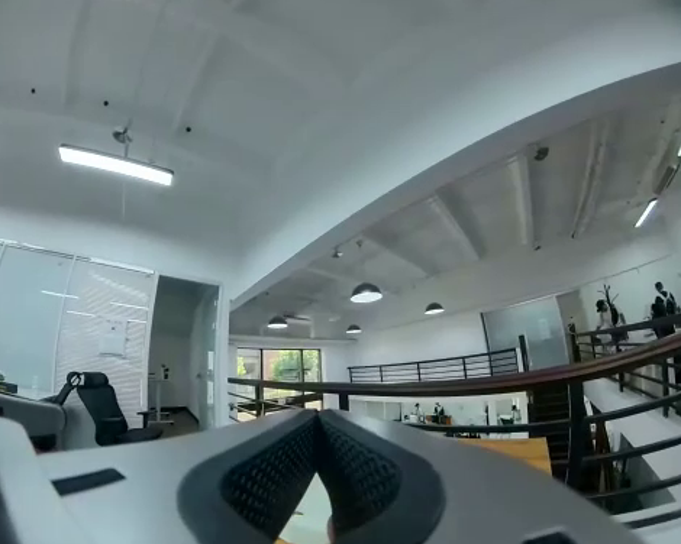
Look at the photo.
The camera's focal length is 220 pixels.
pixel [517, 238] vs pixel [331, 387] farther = pixel [517, 238]
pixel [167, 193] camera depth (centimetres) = 268
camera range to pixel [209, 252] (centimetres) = 305
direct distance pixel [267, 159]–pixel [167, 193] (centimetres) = 162
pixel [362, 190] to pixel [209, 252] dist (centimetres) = 263
